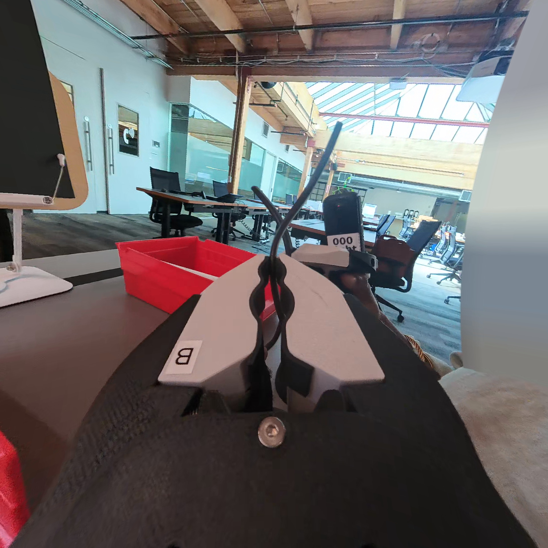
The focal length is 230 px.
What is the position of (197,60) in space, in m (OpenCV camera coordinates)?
(-1.465, -4.079, 4.395)

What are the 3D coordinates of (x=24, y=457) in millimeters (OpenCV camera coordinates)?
(-203, 150, 188)

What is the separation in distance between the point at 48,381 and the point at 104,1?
5860 mm

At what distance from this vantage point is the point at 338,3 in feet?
9.881

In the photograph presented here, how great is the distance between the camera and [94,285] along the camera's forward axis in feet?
1.544

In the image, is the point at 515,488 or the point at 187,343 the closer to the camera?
the point at 187,343

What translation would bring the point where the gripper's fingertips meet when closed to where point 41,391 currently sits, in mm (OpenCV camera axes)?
(-243, 133, 98)

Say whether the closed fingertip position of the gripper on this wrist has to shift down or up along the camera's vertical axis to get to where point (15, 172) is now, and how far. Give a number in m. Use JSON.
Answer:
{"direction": "up", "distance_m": 0.150}

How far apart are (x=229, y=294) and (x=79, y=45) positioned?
5.665 metres

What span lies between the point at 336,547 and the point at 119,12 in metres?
6.157

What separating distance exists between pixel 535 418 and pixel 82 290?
625 mm

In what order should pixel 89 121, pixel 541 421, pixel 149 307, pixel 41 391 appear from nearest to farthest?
pixel 541 421 < pixel 41 391 < pixel 149 307 < pixel 89 121

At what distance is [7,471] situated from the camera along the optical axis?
0.105m

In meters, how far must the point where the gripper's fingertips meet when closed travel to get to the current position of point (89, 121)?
5.486

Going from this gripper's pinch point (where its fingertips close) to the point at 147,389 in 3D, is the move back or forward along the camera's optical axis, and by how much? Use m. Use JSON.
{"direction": "back", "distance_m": 0.082}

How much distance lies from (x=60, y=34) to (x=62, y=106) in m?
4.983

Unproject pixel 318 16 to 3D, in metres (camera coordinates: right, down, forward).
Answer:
(0.639, -3.665, 3.268)

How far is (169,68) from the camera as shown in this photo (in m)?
4.638

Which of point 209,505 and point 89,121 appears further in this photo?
point 89,121

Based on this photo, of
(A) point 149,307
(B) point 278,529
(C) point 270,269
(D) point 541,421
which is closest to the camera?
(B) point 278,529

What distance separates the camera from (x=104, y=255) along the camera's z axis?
0.632m

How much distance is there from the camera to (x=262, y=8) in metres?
3.325

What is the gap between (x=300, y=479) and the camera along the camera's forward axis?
1.68 inches

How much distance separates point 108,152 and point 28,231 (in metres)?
2.259

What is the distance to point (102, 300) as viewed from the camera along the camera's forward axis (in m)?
0.422

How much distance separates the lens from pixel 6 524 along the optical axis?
112mm
